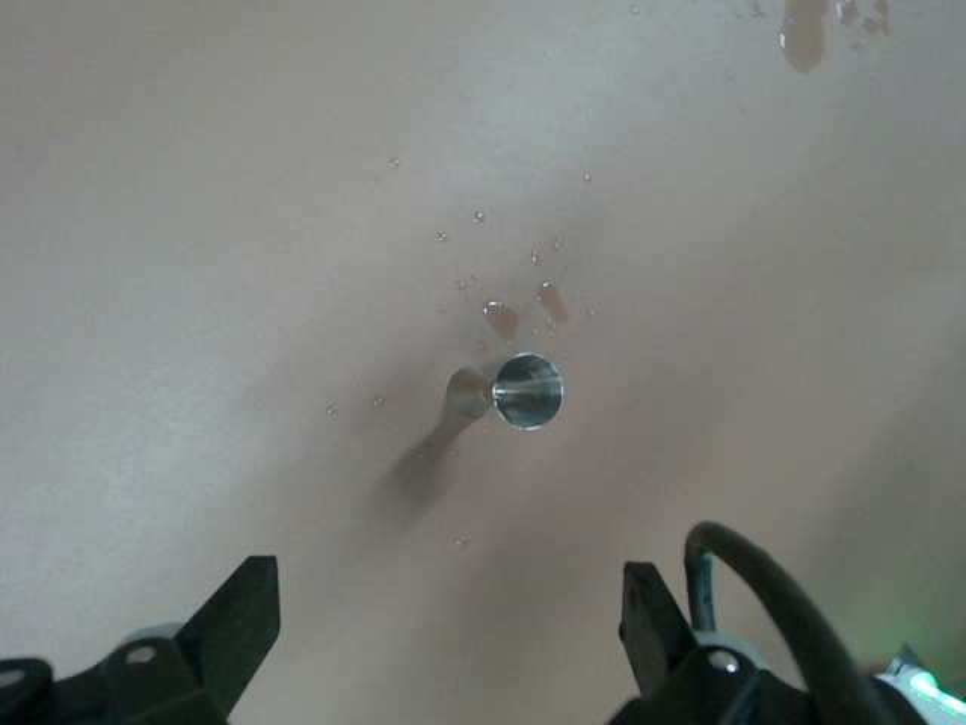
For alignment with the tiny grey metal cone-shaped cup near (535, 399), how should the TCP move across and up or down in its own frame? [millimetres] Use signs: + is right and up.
(+41, +23)
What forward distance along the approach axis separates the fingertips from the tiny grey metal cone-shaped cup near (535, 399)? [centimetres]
21.9
